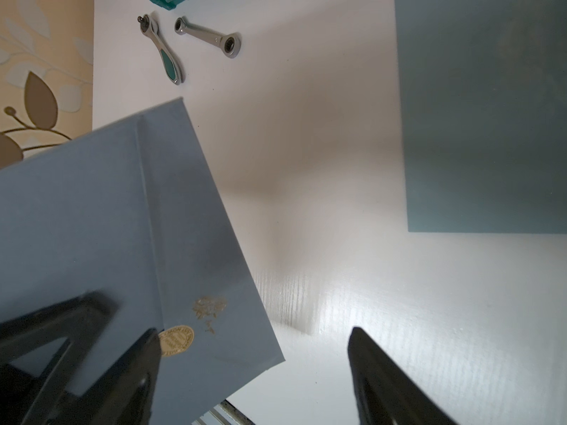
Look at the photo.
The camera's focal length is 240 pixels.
To get the gold sticker located at (178, 337) over to the envelope located at (105, 216), would it have to move closer to the camera or farther from the camera?
(A) farther (B) closer

(B)

The direction from the envelope located at (105, 216) to the gold sticker located at (178, 337) in the image: down or up?
(A) up (B) down

(B)

right or left: to end up in the horizontal centre of the frame, which way does the envelope located at (105, 216) move?
(A) left (B) right

(B)

Which way along the left-right axis of the frame is the hand from the gold sticker located at (178, 337)?
(A) left (B) right

(B)

